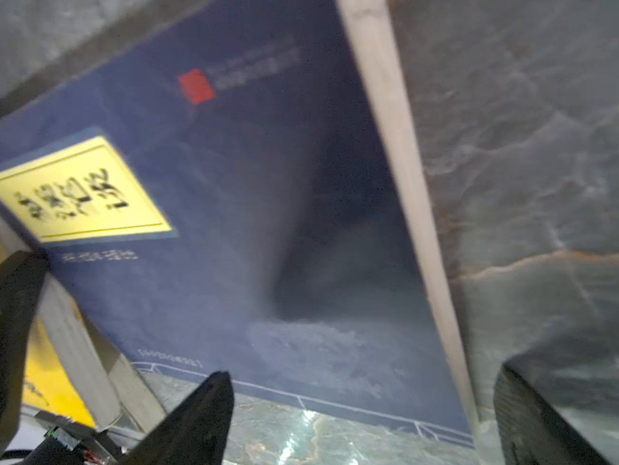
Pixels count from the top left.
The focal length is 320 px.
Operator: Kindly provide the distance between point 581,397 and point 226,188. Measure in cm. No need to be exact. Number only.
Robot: 11
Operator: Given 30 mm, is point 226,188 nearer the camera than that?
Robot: no
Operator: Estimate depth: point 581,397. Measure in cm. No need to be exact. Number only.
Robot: 8
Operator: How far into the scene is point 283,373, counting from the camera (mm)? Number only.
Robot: 135
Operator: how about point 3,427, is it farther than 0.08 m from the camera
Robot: yes
